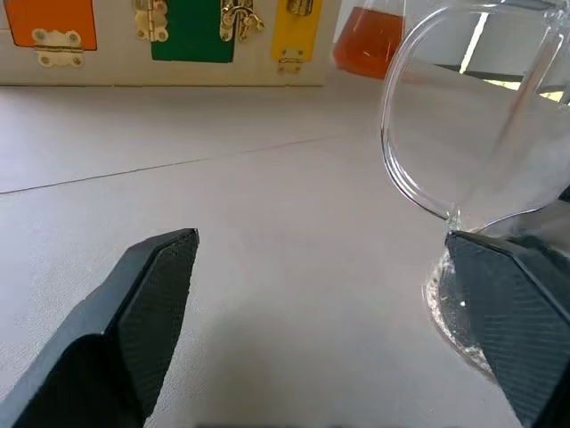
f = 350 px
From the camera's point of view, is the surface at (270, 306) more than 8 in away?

Nope.

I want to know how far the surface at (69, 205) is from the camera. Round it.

5 in.

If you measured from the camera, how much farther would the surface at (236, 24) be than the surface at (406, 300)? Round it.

6 in.

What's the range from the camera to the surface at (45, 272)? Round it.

4 in.

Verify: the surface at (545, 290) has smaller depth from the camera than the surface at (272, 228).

Yep.

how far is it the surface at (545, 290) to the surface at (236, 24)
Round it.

11 in.

